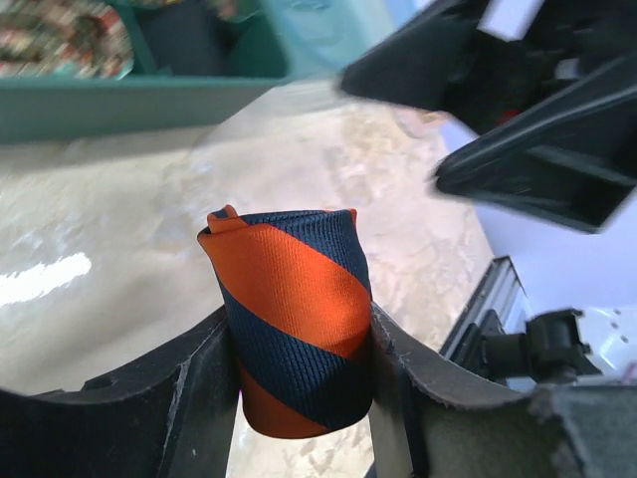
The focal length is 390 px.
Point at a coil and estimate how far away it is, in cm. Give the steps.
Location: (293, 319)
Endpoints: (274, 212), (321, 435)
Span in pixels = sqrt((321 - 274)^2 + (435 - 212)^2) = 228 px
Real span ≈ 6.2 cm
Distance = focal length * real span / span in pixels = 390 * 6.2 / 228 = 10.6 cm
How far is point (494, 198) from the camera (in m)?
0.147
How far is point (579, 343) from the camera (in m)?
0.465
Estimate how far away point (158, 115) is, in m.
0.262
